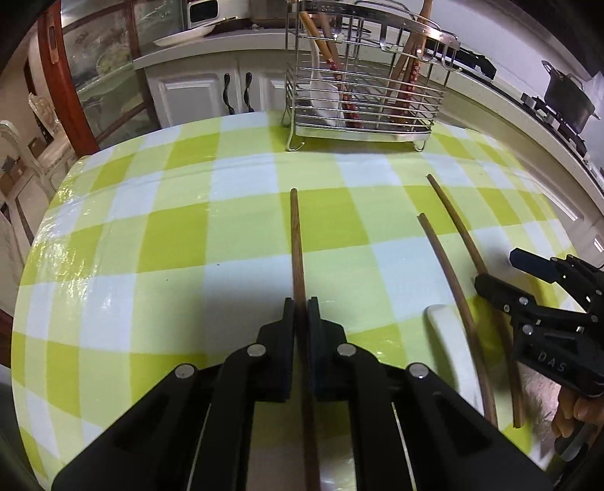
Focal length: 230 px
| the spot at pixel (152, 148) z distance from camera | 220 mm |
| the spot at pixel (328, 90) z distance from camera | 161 mm |
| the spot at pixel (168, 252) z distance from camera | 148 mm |
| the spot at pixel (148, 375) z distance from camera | 102 mm |
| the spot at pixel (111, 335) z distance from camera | 111 mm |
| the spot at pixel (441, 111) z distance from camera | 354 mm |
